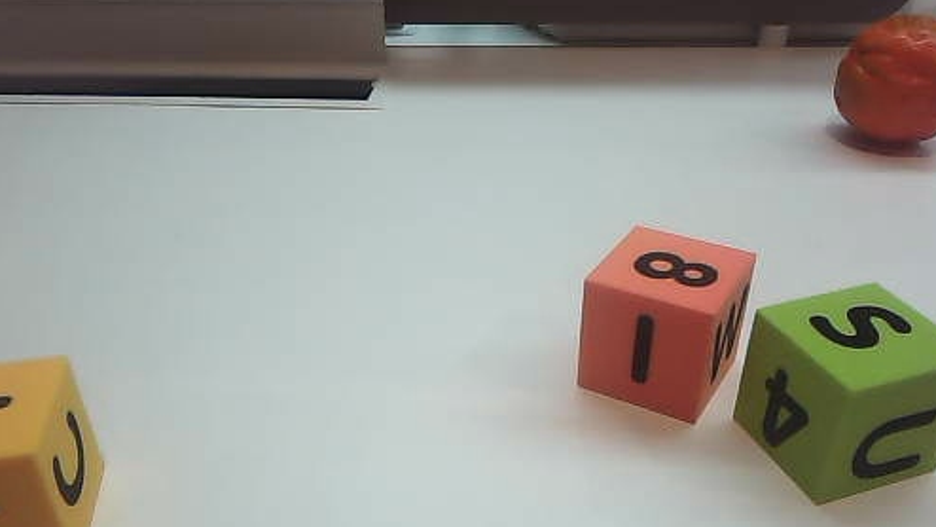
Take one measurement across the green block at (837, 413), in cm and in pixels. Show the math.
Physical size ≈ 7.8 cm
Opposite edges: (804, 493), (888, 292)
Size in the image = √((888 - 804)² + (493 - 292)²) = 218 px
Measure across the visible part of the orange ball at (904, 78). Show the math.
Physical size ≈ 7.7 cm
Opposite edges: (904, 14), (904, 146)
Size in the image = 146 - 14 = 132 px
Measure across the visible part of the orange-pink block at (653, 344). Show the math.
Physical size ≈ 7.1 cm
Opposite edges: (638, 406), (681, 235)
Size in the image = √((681 - 638)² + (406 - 235)²) = 176 px
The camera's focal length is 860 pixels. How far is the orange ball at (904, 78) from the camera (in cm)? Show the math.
Distance from the camera = focal length · physical size / size in the image = 860 · 7.7 / 132 = 50.2 cm
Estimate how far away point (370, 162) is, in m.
0.545
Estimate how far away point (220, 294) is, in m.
0.416
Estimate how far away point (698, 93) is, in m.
0.635
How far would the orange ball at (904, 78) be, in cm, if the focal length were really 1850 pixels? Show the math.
Distance from the camera = focal length · physical size / size in the image = 1850 · 7.7 / 132 = 107.9 cm
